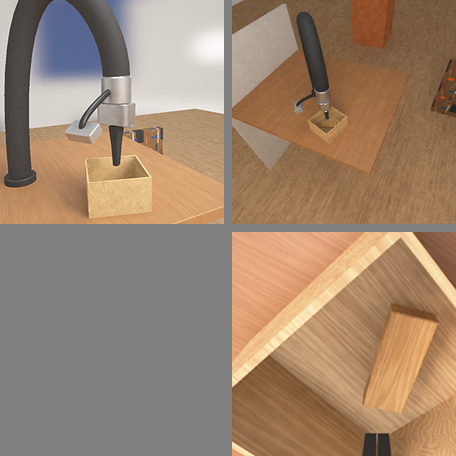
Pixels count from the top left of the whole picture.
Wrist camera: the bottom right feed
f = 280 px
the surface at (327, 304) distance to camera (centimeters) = 20
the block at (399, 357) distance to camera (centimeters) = 19
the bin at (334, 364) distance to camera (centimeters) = 22
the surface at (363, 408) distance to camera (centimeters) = 24
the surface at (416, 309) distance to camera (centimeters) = 19
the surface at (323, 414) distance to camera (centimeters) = 23
